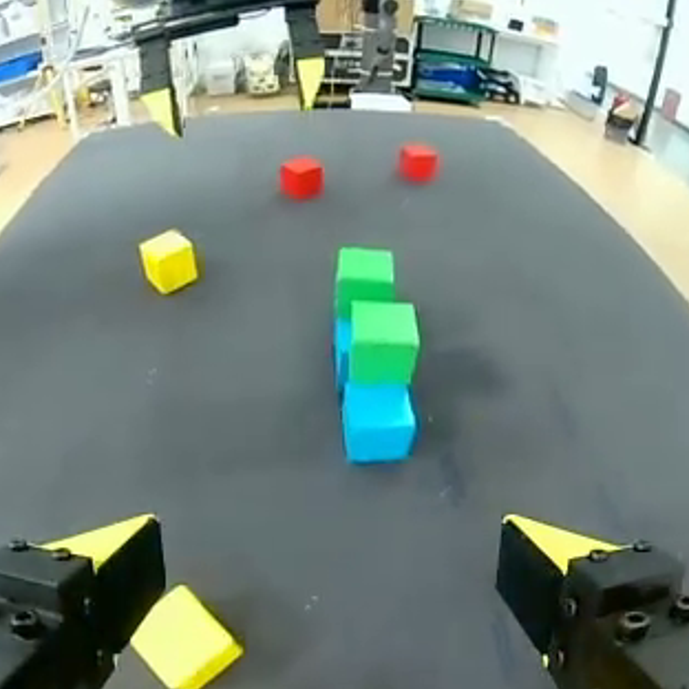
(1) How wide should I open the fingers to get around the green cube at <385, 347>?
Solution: 1.2 inches
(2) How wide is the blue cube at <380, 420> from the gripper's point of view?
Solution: 1.3 inches
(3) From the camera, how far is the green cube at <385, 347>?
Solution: 8.3 inches
